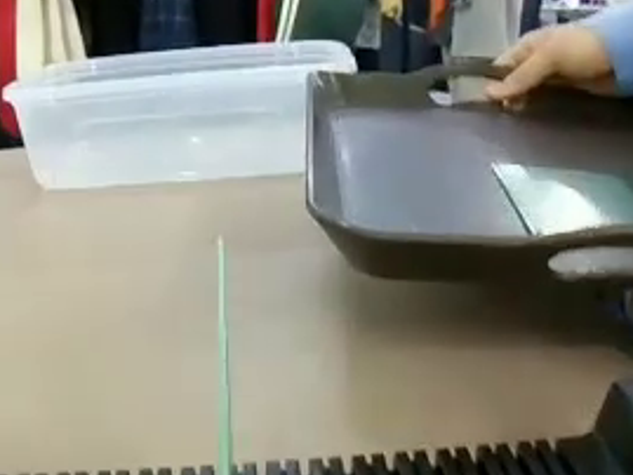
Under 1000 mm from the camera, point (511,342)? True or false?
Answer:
true
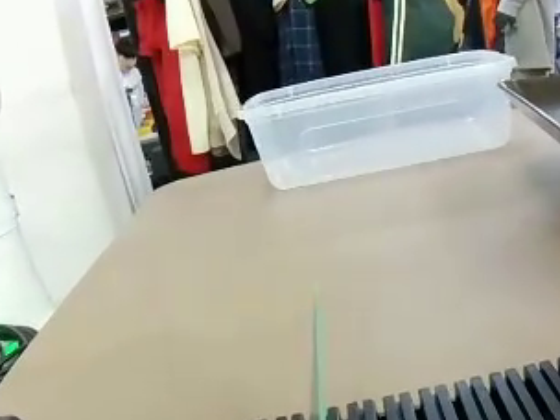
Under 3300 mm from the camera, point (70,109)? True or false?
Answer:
true
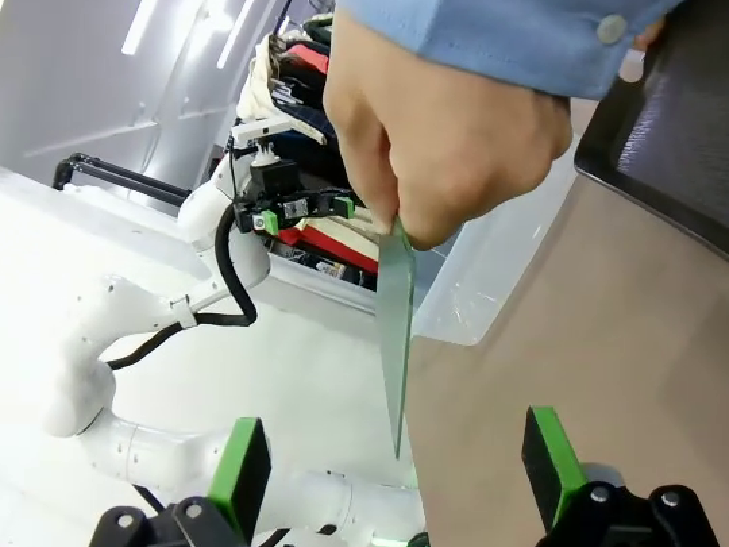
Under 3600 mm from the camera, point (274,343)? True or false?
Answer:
true
